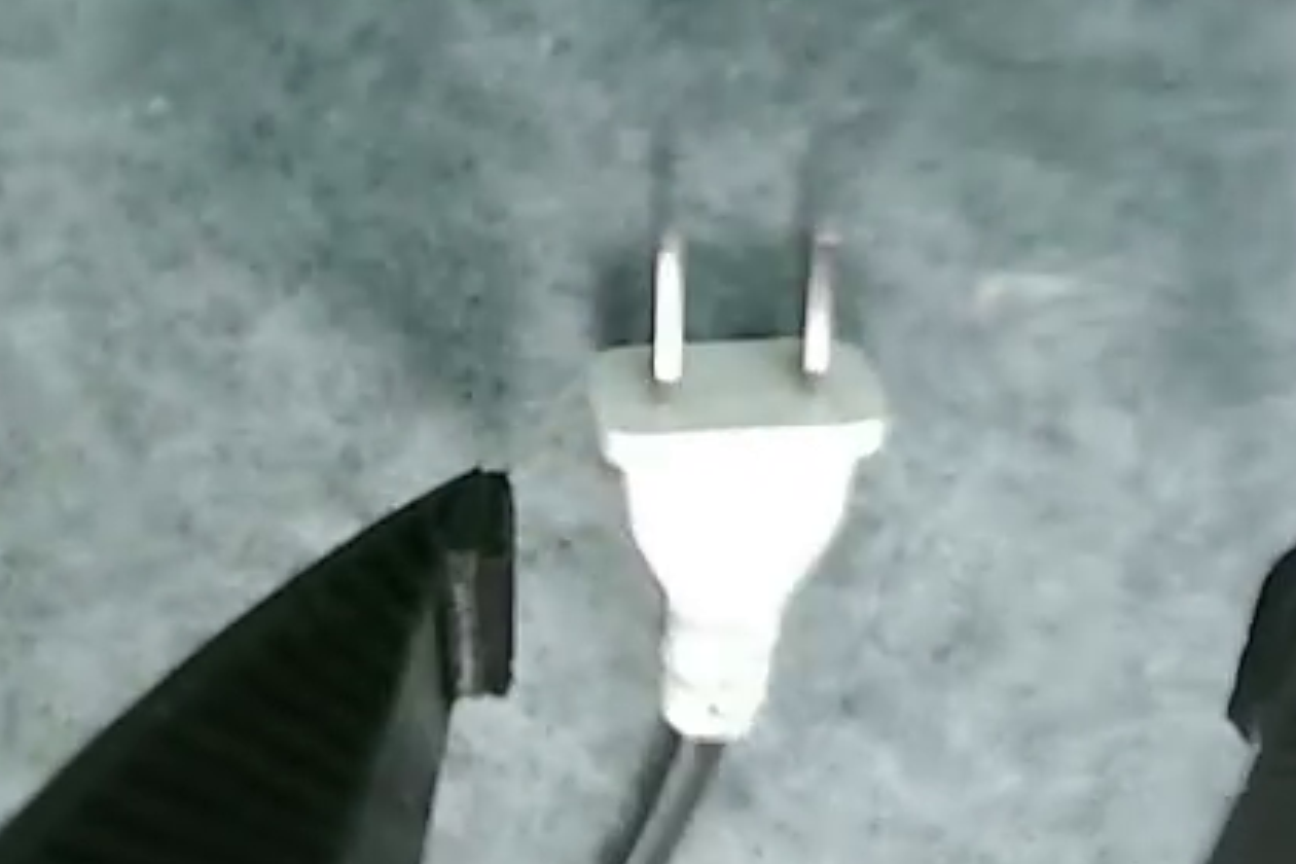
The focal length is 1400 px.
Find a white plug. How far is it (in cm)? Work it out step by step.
Pixel: (735, 439)
Edges: (628, 506), (877, 448)
Span in pixels = sqrt((877 - 628)**2 + (506 - 448)**2) = 256 px
Physical span ~ 2.3 cm
Depth = focal length * physical span / span in pixels = 1400 * 2.3 / 256 = 12.6 cm
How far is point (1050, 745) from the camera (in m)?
0.154
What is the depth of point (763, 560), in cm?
12.9
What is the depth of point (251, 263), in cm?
12.6
